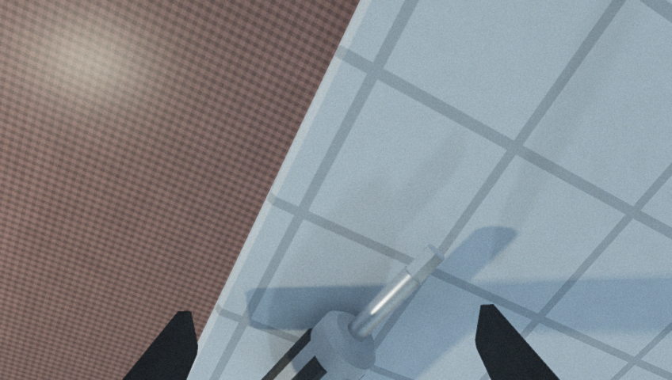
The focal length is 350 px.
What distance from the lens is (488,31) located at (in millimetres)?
92

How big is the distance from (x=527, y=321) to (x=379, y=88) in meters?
0.099

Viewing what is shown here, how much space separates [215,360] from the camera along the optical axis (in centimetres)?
13.1

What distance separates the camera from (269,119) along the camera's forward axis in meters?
0.874

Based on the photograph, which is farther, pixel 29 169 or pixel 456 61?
pixel 29 169

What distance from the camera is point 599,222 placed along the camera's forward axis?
0.113 metres

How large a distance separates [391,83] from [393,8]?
0.060 feet

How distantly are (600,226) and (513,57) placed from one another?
2.49 inches

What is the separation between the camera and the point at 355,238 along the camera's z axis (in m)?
0.114

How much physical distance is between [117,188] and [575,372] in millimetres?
1039

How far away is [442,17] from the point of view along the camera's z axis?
0.296 ft

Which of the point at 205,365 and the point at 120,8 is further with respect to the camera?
the point at 120,8

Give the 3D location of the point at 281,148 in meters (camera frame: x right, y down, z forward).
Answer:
(-0.138, -0.106, 0.902)

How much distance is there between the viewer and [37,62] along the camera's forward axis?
81.5 centimetres

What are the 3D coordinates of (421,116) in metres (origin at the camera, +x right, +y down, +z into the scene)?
(0.024, -0.021, 0.100)

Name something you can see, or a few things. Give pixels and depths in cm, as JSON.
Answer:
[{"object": "screwdriver", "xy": [348, 338], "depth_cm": 10.8}]

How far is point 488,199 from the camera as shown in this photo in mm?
109

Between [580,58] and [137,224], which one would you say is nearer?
[580,58]
